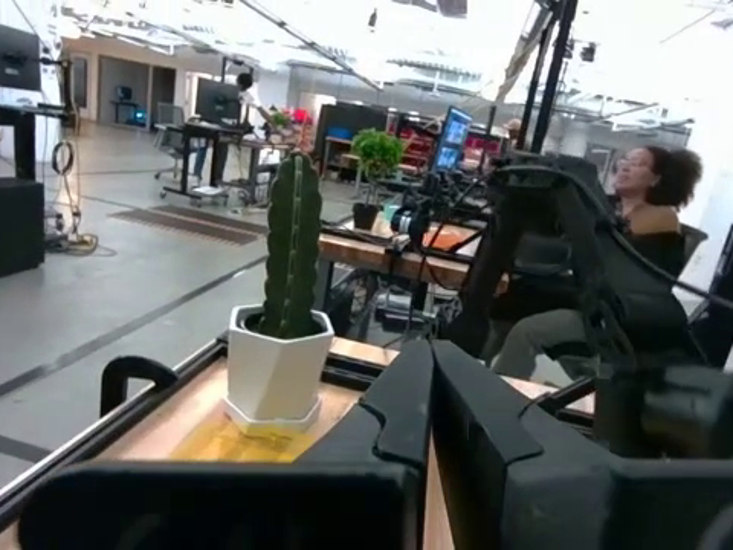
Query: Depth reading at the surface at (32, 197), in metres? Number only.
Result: 3.30
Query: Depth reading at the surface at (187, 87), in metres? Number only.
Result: 5.85
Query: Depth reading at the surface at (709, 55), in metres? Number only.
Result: 4.47
